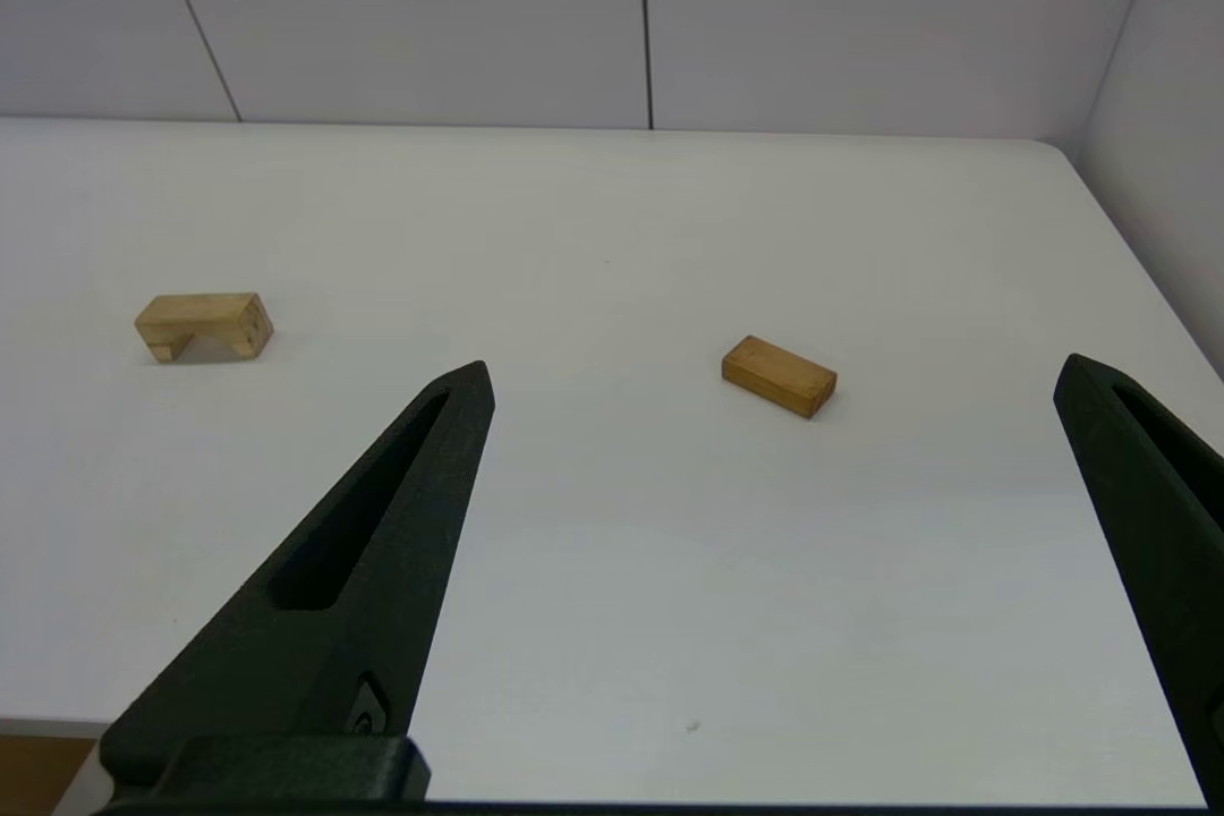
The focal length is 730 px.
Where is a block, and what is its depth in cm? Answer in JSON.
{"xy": [790, 381], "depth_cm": 39.6}
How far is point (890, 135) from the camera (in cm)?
66.6
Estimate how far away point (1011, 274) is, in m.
0.502
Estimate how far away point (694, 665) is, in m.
0.296
